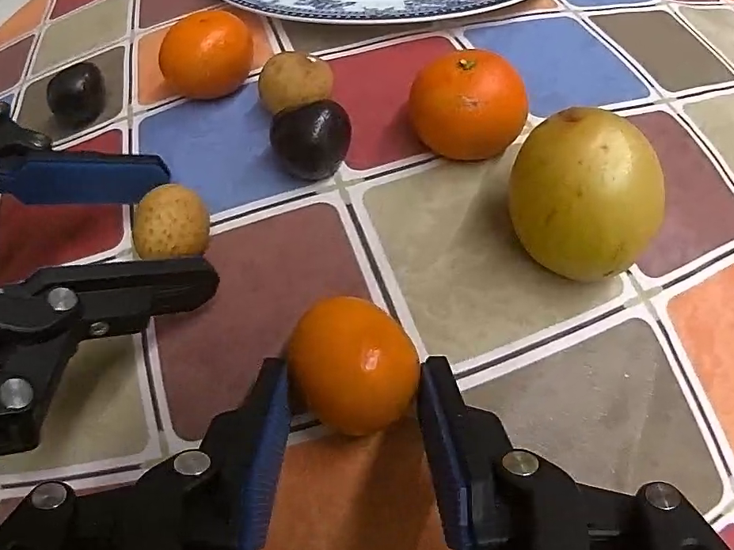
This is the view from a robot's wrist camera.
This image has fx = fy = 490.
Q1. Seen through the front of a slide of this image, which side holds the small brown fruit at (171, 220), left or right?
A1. Left.

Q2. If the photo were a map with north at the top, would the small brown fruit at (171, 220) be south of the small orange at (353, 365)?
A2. No.

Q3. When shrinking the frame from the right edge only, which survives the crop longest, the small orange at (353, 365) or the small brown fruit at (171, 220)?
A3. The small brown fruit.

